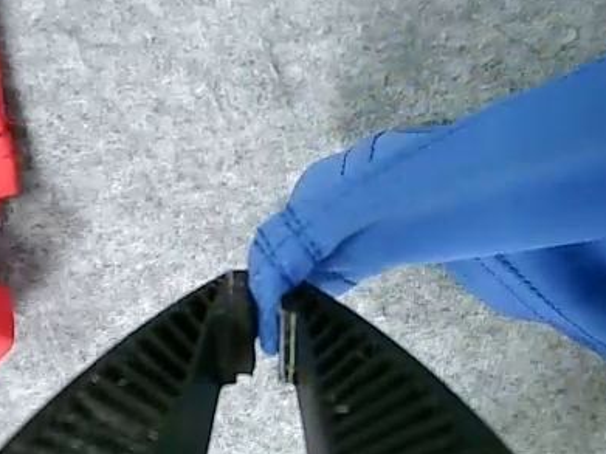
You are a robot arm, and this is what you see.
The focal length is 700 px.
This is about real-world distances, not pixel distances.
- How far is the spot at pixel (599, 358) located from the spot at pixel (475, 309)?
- 0.047 m.
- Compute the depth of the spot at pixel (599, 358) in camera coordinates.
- 0.238 m.
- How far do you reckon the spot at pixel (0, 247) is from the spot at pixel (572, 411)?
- 0.195 m.
